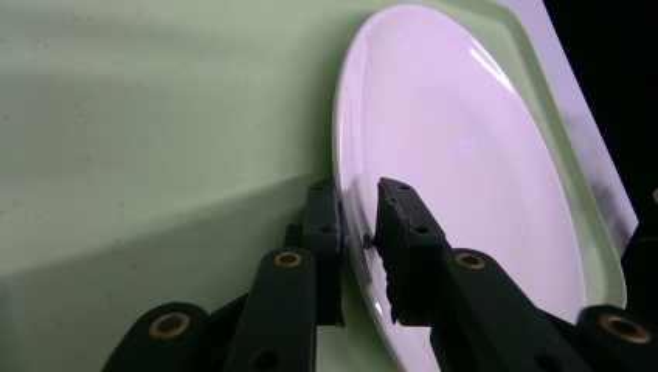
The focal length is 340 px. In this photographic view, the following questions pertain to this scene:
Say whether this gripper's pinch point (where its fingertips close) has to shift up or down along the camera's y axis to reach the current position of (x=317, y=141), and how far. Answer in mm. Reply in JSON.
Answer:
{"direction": "up", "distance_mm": 24}

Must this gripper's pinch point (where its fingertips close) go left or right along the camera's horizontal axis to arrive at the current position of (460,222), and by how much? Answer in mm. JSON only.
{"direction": "right", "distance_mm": 63}

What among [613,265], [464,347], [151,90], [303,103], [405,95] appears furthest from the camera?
[613,265]

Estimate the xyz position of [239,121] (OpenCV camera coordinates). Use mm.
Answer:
(-30, -21, 111)

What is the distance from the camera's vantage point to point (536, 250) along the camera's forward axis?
21.7 cm

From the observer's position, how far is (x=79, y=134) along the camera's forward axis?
3.23 inches

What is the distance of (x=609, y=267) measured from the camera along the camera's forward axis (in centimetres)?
29.1

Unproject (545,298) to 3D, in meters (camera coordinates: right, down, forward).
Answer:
(0.130, 0.068, 0.202)

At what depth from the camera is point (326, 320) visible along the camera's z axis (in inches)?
3.08

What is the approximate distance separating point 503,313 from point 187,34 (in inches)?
4.49

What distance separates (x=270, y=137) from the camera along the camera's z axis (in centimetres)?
11.7

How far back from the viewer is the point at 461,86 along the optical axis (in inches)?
8.44

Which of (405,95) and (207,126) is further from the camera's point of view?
(405,95)

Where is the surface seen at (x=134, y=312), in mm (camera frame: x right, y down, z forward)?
(-47, 30, 80)

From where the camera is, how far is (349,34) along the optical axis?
16.1 centimetres

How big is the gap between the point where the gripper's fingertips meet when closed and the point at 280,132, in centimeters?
3.9

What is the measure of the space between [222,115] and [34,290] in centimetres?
6.5

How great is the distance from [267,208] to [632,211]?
0.56 metres

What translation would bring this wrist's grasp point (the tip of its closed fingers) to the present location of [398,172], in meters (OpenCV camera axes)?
(0.023, -0.014, 0.046)

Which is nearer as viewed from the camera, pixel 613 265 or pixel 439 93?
pixel 439 93

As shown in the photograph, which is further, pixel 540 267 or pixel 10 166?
pixel 540 267

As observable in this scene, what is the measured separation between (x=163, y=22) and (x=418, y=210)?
0.310 feet

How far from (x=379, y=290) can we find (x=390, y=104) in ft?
0.32

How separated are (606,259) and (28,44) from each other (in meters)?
0.39

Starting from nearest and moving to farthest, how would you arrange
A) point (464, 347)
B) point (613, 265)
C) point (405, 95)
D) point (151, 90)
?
1. point (464, 347)
2. point (151, 90)
3. point (405, 95)
4. point (613, 265)

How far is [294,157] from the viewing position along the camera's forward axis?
12.2 centimetres

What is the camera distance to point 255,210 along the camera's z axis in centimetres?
10.7
